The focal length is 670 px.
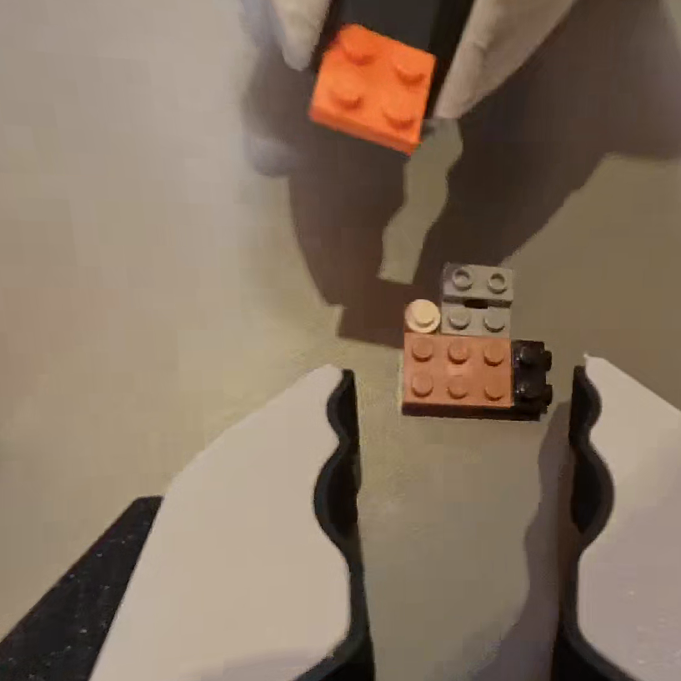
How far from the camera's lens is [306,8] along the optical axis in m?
0.104

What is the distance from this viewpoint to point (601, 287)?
0.529 feet

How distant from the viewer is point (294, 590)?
7.7 cm

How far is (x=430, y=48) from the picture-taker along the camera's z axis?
18.5cm

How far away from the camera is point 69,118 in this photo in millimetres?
176

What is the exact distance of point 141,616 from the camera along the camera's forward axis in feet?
0.254

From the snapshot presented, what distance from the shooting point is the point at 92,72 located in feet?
0.593

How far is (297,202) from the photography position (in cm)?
16.9
